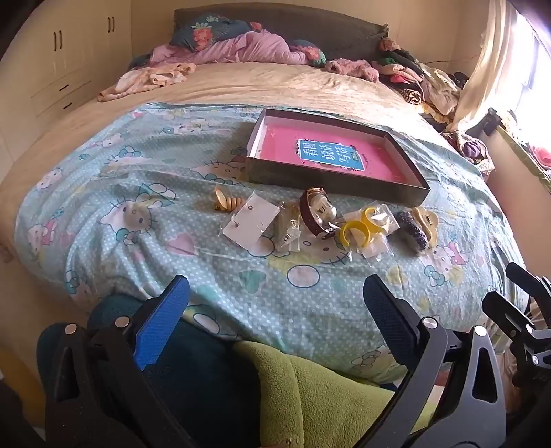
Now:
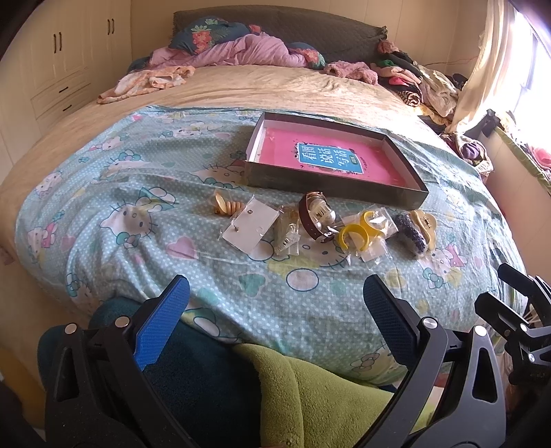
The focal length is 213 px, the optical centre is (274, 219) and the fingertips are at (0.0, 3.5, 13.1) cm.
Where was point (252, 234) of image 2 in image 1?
[253, 230]
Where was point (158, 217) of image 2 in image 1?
[158, 213]
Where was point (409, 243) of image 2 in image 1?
[410, 240]
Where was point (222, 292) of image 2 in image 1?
[222, 289]
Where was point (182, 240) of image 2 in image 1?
[181, 236]
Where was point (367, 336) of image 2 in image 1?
[368, 333]
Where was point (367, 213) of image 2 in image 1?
[369, 209]
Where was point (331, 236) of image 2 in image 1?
[332, 232]
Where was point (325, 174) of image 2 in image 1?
[326, 171]
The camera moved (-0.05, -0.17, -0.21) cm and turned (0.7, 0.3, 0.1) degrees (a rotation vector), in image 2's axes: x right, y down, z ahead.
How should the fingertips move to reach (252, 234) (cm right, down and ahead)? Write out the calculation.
In image 1: (253, 230)
Lens distortion: small
Without the rotation = (253, 230) rotated by (-0.7, -0.3, -0.1) degrees = (252, 233)
Disparity in y = 233 - 234 = -1 px, too small to triangulate
Estimated depth ≈ 24.2 cm
Right of the camera = (x - centre x) * depth / focal length = (252 - 274) * 24.2 / 213 = -2.5 cm
Down from the camera = (y - centre y) * depth / focal length = (234 - 219) * 24.2 / 213 = 1.7 cm
Offset = (right, down, depth) - fingertips = (-2.5, 1.7, 24.2) - (0.0, 3.5, 13.1) = (-2.5, -1.8, 11.1) cm
Would the fingertips close on that exact spot? no
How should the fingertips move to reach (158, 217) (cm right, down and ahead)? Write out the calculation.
In image 1: (158, 213)
Lens distortion: too large to triangulate
Estimated depth ≈ 24.3 cm
Right of the camera ≈ -14.9 cm
Down from the camera ≈ -0.3 cm
Offset = (right, down, depth) - fingertips = (-14.9, -0.3, 24.3) - (0.0, 3.5, 13.1) = (-14.9, -3.8, 11.2) cm
Would the fingertips close on that exact spot? no
